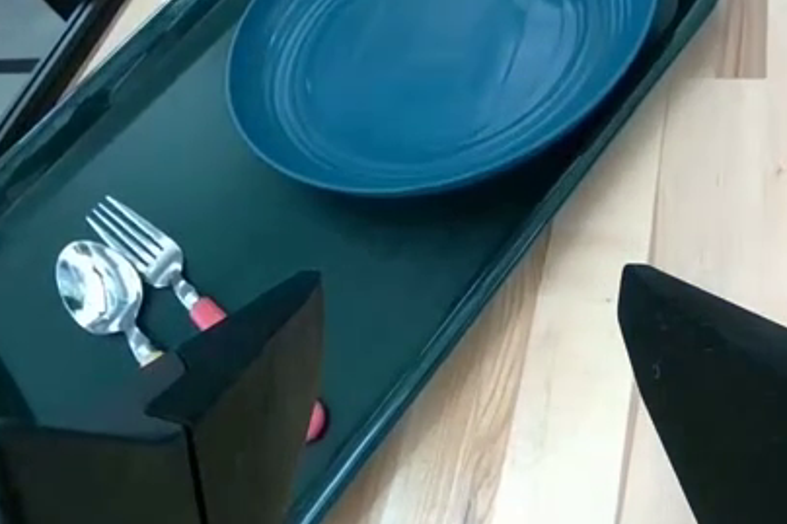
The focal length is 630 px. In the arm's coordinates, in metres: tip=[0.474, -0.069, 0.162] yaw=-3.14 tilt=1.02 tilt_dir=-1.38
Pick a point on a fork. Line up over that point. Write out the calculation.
Fork: at (150, 262)
Where the gripper would land: (569, 488)
Offset right in the picture ≈ -0.214 m
Offset up in the picture ≈ 0.128 m
Picture right, in the arm's axes = (cos(yaw), sin(yaw)) = (cos(-3.14), sin(-3.14)) = (-1.000, -0.002)
Picture up, in the arm's axes = (-sin(yaw), cos(yaw)) = (0.002, -1.000)
Move = offset right × picture right + offset up × picture up = -0.214 × (-1.000, -0.002) + 0.128 × (0.002, -1.000) = (0.214, -0.128) m
Target = tip + move = (0.474, -0.069) + (0.214, -0.128) = (0.688, -0.197) m
Distance to move = √(0.214² + (-0.128)²) = 0.249 m
Lined up already (within 0.02 m)? 0.249 ≥ 0.02, so no
